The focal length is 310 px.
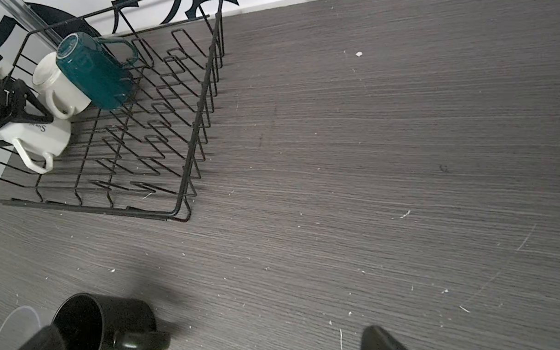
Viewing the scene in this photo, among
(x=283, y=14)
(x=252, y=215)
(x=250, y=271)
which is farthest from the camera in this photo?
(x=283, y=14)

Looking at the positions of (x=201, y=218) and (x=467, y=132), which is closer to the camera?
(x=467, y=132)

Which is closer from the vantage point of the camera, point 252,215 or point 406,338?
point 406,338

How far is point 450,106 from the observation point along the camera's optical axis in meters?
0.40

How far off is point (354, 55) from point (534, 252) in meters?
0.28

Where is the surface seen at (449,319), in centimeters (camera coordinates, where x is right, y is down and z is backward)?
(14.7, 12.1, -32.2)

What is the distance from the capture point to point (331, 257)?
36.3cm

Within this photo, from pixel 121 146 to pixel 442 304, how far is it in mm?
490

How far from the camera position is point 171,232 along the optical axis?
42.2cm

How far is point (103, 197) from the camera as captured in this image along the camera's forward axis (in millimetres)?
472

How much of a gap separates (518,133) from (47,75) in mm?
652

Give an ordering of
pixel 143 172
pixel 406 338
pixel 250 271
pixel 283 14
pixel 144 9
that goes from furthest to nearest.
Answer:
pixel 144 9, pixel 283 14, pixel 143 172, pixel 250 271, pixel 406 338

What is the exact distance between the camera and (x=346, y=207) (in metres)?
0.38

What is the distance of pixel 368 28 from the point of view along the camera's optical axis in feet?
1.52

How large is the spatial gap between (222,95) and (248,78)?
50 mm

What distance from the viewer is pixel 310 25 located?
49.6cm

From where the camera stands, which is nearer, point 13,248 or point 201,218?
point 201,218

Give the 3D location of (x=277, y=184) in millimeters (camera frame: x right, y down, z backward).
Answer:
(-8, 11, -411)

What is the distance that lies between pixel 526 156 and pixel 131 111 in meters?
0.53

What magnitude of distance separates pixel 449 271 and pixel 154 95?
0.49 metres

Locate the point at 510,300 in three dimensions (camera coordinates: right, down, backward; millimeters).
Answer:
(192, 100, -318)

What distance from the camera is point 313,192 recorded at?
39.5 cm

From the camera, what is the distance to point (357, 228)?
0.37 metres
